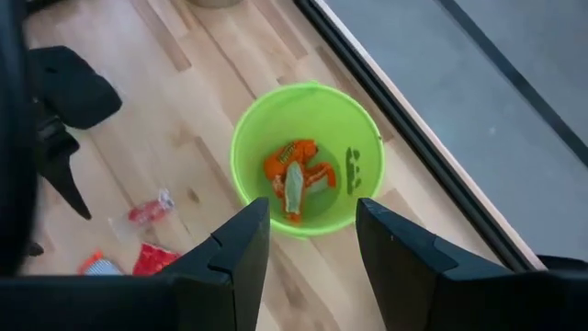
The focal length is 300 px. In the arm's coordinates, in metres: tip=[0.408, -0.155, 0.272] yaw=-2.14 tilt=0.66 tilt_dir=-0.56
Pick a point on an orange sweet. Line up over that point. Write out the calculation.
Orange sweet: pixel (293, 180)
Where the gripper would land: (305, 238)
Gap right in the picture ≈ -0.011 m
Gap up in the picture ≈ 0.070 m
Picture right, in the arm's axes = (cos(yaw), sin(yaw)) = (cos(-2.14), sin(-2.14)) = (-0.539, -0.842)
Picture up, in the arm's axes = (-sin(yaw), cos(yaw)) = (0.842, -0.539)
Move = gap right × picture right + gap up × picture up = -0.011 × (-0.539, -0.842) + 0.070 × (0.842, -0.539) = (0.065, -0.028) m
New position = tip + move = (0.408, -0.155) + (0.065, -0.028) = (0.473, -0.183) m
Distance to move = √(0.065² + (-0.028)²) = 0.071 m
Lined up before moving (within 0.02 m)? 0.071 ≥ 0.02, so no
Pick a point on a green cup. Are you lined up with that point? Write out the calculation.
Green cup: pixel (308, 157)
Where the gripper would land: (305, 238)
Gap right in the picture ≈ 0.007 m
Gap up in the picture ≈ 0.106 m
Picture right, in the arm's axes = (cos(yaw), sin(yaw)) = (cos(-2.14), sin(-2.14)) = (-0.539, -0.842)
Picture up, in the arm's axes = (-sin(yaw), cos(yaw)) = (0.842, -0.539)
Move = gap right × picture right + gap up × picture up = 0.007 × (-0.539, -0.842) + 0.106 × (0.842, -0.539) = (0.085, -0.063) m
New position = tip + move = (0.408, -0.155) + (0.085, -0.063) = (0.493, -0.218) m
Distance to move = √(0.085² + (-0.063)²) = 0.106 m
Lined up (within 0.02 m)? 0.106 ≥ 0.02, so no
